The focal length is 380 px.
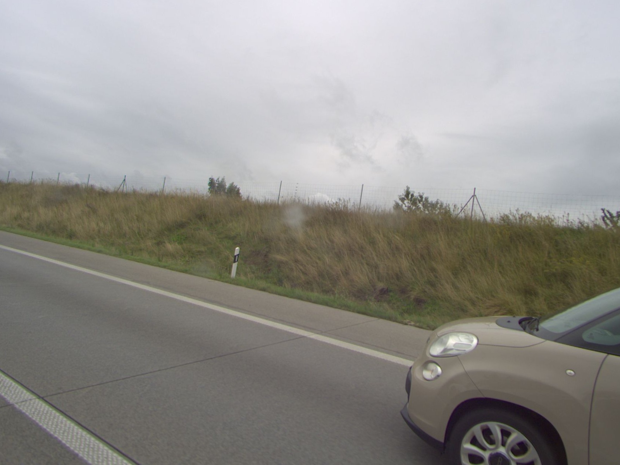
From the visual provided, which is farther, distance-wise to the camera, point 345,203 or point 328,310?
point 345,203

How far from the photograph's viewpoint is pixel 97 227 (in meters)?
23.7

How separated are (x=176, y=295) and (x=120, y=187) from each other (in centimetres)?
2402

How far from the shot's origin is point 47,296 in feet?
22.1

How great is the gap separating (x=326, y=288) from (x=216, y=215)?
33.8 feet

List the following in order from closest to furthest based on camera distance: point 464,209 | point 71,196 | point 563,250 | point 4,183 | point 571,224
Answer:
1. point 563,250
2. point 571,224
3. point 464,209
4. point 71,196
5. point 4,183

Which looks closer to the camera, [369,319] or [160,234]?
[369,319]

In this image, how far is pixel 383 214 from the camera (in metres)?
17.0

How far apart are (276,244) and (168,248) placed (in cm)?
591

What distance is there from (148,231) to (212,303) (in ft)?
51.6

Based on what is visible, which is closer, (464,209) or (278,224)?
(464,209)

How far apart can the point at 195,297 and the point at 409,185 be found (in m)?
19.2

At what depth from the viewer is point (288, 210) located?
19618 mm

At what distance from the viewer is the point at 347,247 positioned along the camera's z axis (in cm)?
1536

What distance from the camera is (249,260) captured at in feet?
55.8

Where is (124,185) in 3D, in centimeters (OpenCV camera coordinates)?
(-1386, -340, 2951)

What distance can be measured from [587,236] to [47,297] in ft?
48.8

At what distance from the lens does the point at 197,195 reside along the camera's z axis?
24.5 metres

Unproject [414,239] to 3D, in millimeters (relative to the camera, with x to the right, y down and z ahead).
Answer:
(4091, 265, 14786)

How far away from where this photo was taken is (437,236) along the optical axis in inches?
556

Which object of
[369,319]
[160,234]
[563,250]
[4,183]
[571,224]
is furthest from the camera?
[4,183]

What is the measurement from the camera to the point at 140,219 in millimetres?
23170

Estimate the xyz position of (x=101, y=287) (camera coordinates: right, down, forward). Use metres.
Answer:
(-4.28, 1.10, 8.10)
